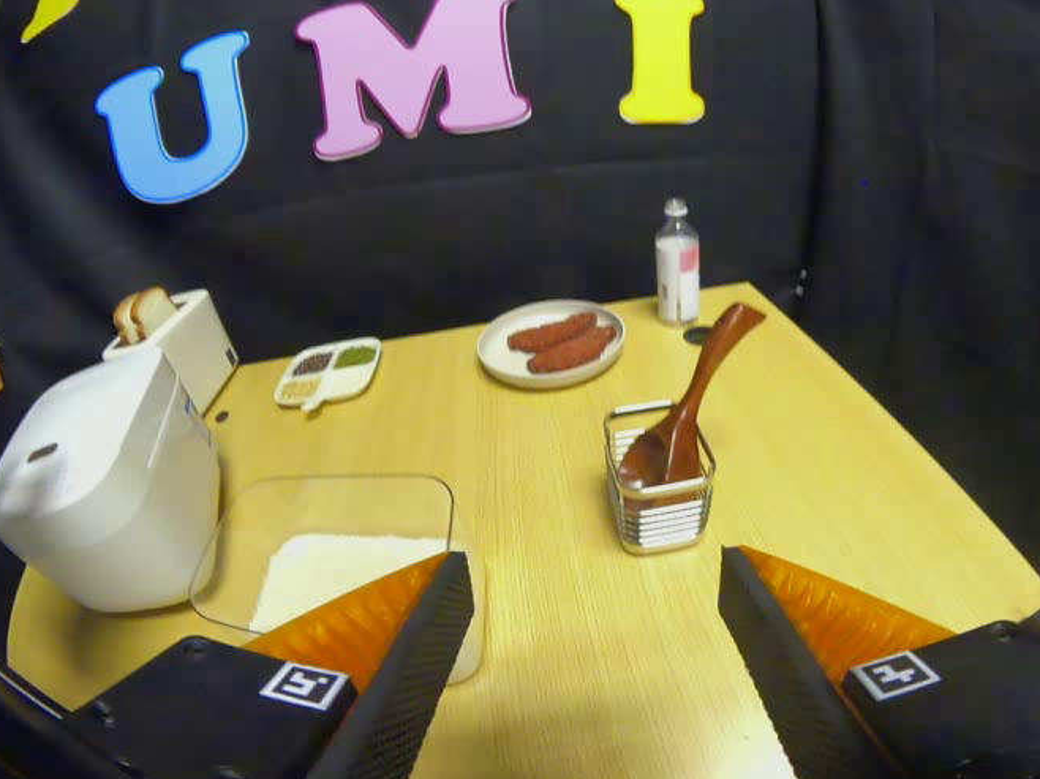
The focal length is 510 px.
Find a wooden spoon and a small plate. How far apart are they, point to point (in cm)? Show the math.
Wooden spoon: pixel (659, 460), depth ~ 38.2 cm
Small plate: pixel (504, 362), depth ~ 68.5 cm
Gap across the image ~ 18.4 cm
Depth gap = 68.5 - 38.2 = 30.3 cm
Total distance = sqrt(gap across the image**2 + depth gap**2) = sqrt(18.4**2 + 30.3**2) = 35.4 cm
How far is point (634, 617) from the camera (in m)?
0.336
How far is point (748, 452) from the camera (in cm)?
48.6
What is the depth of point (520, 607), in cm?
35.3
